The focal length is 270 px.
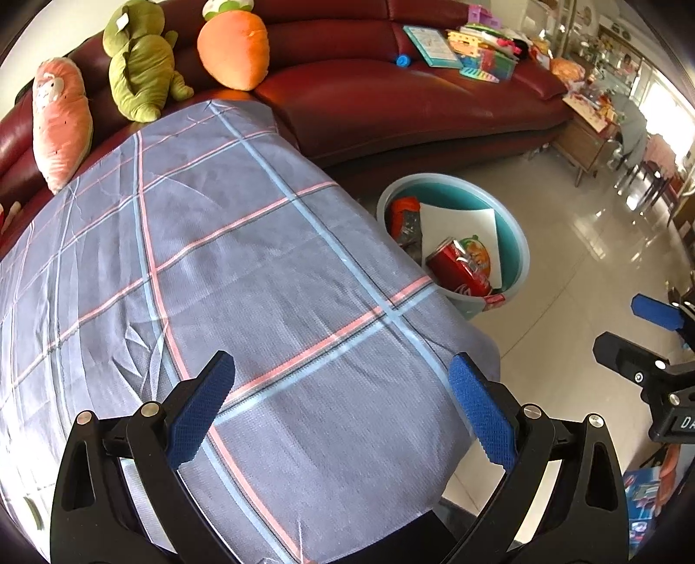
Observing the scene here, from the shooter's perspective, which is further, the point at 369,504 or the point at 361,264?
the point at 361,264

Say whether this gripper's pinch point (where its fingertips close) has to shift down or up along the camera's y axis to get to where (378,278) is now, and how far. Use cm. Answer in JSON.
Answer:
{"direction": "up", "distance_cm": 3.8}

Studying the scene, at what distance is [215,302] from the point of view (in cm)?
20.4

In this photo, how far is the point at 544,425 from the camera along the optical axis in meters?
0.053

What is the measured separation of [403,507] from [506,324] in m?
0.758

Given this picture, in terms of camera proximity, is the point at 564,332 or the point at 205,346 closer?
the point at 205,346

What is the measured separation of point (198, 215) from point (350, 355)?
21.2 cm

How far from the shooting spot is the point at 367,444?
15.5cm

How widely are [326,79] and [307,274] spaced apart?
725 mm

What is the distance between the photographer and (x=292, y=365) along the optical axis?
7.14 inches

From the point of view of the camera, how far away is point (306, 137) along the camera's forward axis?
515 millimetres

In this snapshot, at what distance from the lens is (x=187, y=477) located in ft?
0.434

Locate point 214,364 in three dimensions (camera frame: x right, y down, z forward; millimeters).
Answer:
(-49, 32, 93)

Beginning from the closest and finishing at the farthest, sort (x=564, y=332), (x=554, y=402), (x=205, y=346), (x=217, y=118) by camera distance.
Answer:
(x=205, y=346), (x=217, y=118), (x=554, y=402), (x=564, y=332)

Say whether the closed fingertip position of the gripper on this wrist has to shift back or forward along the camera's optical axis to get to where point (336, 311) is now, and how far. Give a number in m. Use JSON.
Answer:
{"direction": "forward", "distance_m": 0.072}

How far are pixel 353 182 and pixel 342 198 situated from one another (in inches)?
18.62

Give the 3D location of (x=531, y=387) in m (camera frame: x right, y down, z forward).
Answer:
(0.583, 0.321, 0.609)

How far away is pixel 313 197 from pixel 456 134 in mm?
691

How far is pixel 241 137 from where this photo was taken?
0.329 metres

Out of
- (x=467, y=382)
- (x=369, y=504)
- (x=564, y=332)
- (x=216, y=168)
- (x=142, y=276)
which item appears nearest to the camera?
(x=467, y=382)

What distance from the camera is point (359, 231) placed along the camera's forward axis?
242 mm

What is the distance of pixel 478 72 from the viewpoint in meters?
0.785

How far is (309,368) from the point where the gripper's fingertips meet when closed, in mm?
60

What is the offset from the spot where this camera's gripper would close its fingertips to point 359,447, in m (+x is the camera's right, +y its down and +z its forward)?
(0.014, 0.076, 0.023)

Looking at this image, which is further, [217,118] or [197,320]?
[217,118]

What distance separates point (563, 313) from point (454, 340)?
3.005 feet

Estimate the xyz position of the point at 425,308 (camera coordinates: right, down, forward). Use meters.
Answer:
(0.068, 0.021, 0.204)
